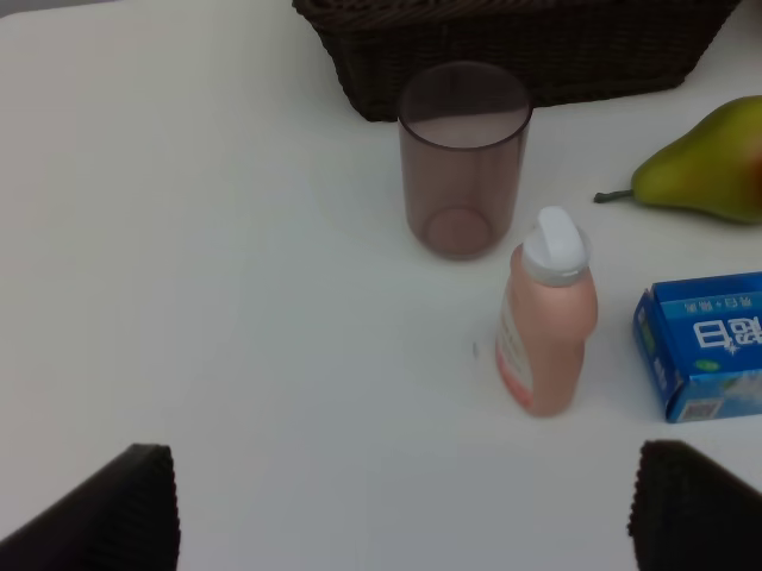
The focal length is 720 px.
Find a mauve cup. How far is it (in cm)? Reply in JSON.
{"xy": [466, 161], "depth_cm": 29.6}
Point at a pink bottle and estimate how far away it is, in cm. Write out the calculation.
Pixel: (545, 315)
Edges: (501, 302), (596, 322)
Size in pixels = sqrt((596 - 501)^2 + (322 - 302)^2) = 97 px
Actual size ≈ 3.7 cm
Depth = focal length * actual size / size in pixels = 720 * 3.7 / 97 = 27.5 cm
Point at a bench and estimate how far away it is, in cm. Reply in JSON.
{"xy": [216, 297], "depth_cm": 35.1}
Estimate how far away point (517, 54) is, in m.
0.382
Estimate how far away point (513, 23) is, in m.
0.362
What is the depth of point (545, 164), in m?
0.393
